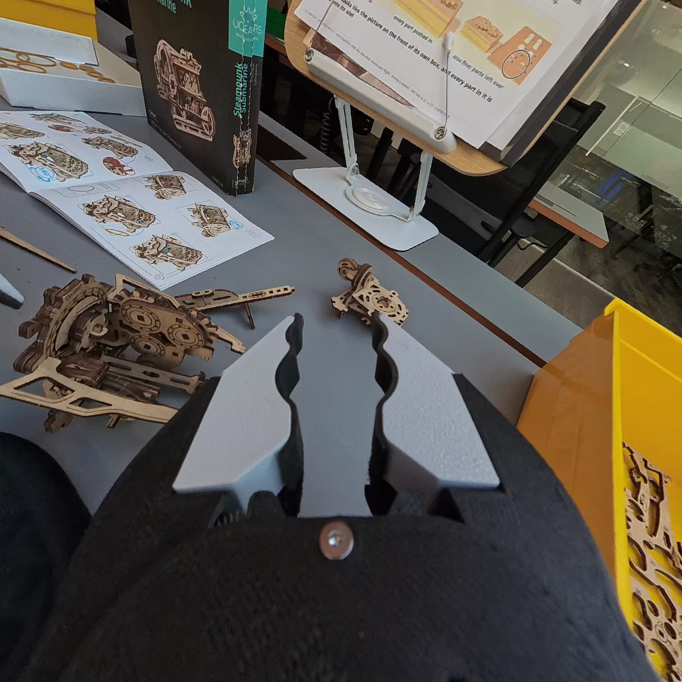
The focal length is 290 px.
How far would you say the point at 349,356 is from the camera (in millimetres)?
247

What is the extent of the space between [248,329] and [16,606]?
0.169 m

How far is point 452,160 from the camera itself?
0.999 feet

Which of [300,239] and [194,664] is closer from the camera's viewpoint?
[194,664]

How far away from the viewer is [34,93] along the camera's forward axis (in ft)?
1.052

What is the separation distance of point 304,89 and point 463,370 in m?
2.063

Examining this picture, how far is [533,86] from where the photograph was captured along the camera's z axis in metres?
0.262

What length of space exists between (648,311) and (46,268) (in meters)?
4.856

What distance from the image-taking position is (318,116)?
1741mm

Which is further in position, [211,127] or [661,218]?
[661,218]

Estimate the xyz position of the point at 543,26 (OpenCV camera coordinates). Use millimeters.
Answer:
(178, -276, 252)

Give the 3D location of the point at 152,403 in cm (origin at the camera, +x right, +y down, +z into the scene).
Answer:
(-9.4, 3.1, 14.2)

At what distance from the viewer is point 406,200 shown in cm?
130.7

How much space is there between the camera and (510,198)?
1076 mm

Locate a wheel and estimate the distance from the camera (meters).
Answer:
(347,268), 0.264 meters

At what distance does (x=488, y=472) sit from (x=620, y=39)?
438.9 cm

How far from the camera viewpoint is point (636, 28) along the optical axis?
2.464 metres

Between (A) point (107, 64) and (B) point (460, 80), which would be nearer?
(B) point (460, 80)
